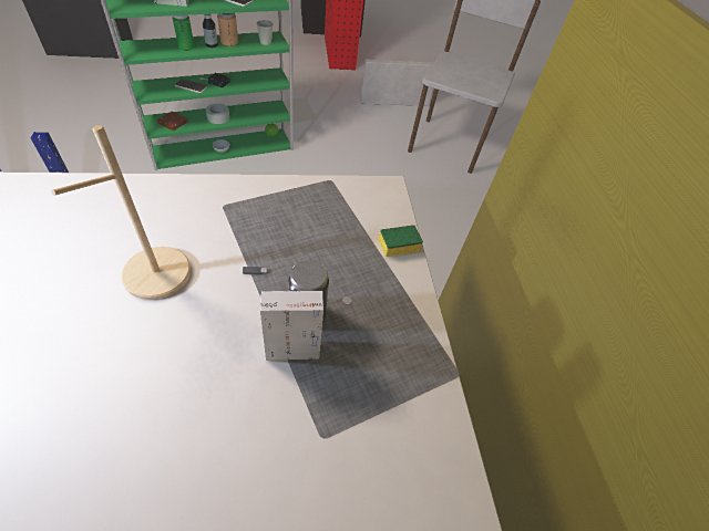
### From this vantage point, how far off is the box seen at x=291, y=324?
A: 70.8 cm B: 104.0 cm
A: 70.8 cm

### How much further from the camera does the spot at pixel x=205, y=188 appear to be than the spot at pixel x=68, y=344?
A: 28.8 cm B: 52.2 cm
A: 28.8 cm

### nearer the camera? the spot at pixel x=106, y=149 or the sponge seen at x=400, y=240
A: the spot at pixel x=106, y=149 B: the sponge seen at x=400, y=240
A: the spot at pixel x=106, y=149

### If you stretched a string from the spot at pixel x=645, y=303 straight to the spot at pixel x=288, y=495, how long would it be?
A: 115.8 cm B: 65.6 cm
B: 65.6 cm

